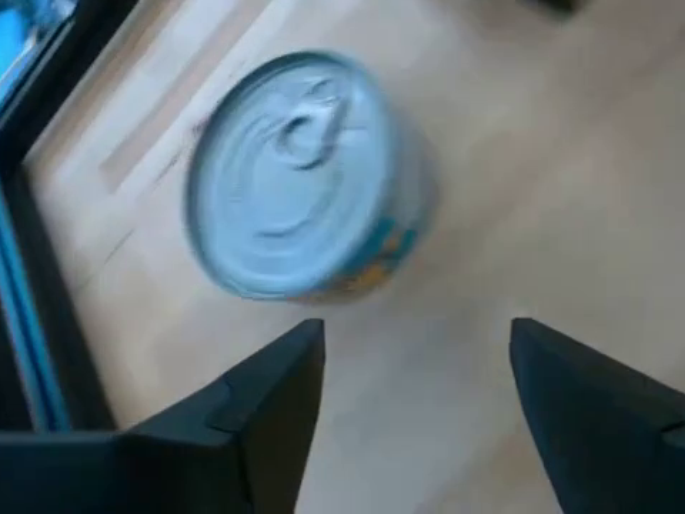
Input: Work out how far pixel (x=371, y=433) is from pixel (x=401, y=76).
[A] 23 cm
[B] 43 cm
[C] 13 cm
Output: [C]
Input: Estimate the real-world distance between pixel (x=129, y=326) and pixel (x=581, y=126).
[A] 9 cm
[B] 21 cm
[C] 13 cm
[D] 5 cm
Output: [B]
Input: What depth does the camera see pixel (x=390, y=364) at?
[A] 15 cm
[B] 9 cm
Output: [A]
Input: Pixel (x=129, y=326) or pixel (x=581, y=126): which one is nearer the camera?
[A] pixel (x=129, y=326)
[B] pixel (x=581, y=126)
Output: [B]
